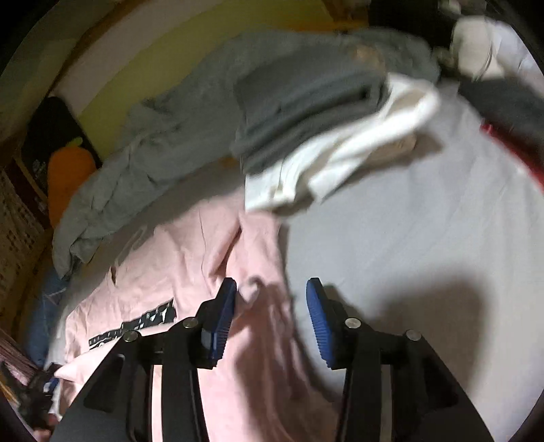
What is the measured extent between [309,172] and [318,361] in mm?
148

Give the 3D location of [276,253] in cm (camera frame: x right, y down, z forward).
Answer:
(0.3, 1.8, 16.2)

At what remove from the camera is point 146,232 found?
0.38 metres

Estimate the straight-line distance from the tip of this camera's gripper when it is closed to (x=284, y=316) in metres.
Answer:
0.02

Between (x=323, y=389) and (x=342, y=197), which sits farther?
(x=342, y=197)

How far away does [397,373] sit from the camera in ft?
0.18

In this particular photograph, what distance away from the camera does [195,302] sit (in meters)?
0.18

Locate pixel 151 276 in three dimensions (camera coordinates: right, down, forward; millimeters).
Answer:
(-161, 62, 241)

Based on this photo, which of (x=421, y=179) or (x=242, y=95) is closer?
(x=421, y=179)

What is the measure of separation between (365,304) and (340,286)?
0.02 meters

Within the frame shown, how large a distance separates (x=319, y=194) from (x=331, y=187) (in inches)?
0.54

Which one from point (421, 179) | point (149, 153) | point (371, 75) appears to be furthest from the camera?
point (149, 153)

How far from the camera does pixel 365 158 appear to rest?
16.5cm

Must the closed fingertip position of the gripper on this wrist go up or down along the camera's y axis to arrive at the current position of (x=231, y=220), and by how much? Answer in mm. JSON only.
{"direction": "up", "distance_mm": 45}

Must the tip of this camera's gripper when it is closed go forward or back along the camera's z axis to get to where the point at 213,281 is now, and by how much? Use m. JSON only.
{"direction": "forward", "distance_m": 0.040}

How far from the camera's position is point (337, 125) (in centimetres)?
15.9

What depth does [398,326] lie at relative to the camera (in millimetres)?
95

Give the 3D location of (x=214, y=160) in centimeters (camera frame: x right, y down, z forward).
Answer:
(-12.2, -14.5, 41.3)

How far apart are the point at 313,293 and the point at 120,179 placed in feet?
2.21

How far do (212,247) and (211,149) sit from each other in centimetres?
28.6

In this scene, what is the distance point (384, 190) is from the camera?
161 millimetres

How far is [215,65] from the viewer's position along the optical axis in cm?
54.5

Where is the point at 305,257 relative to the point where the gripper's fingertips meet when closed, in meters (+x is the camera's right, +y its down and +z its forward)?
(0.024, -0.015, 0.030)

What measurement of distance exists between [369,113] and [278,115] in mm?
80

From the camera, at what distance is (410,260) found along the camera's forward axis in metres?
0.12

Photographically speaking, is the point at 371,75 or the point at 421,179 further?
the point at 421,179

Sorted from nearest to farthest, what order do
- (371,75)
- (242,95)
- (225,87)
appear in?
(371,75) < (242,95) < (225,87)
